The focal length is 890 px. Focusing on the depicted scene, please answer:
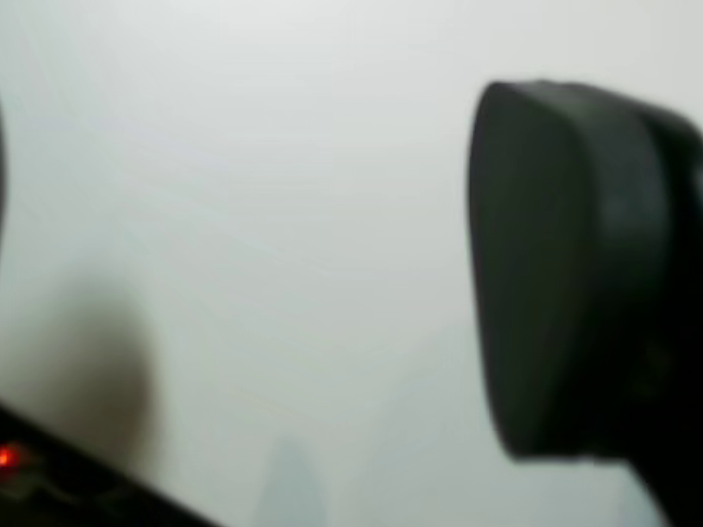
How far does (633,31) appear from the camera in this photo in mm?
219

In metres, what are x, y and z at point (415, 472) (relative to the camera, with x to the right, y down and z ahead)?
(0.013, 0.044, 0.198)

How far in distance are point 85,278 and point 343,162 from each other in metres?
0.06

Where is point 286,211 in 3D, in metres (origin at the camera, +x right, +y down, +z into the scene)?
(-0.014, -0.011, 0.181)

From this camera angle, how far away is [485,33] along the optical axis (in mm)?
200

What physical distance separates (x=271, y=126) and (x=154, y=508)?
0.08 m

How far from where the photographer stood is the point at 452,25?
196 millimetres

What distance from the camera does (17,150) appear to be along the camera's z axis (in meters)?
0.16

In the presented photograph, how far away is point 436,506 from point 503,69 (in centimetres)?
9.8

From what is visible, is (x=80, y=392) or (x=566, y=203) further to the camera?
(x=80, y=392)

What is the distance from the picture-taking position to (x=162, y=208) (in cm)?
16.9

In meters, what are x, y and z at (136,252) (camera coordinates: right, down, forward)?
(-0.042, -0.002, 0.168)

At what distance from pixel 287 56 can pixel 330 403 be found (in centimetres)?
7.2

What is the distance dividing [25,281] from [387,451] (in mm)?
84

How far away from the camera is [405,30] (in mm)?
191

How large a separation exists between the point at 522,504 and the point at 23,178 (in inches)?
5.21

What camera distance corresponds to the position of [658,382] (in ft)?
0.27

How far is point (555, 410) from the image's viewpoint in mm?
85

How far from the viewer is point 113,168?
0.16m
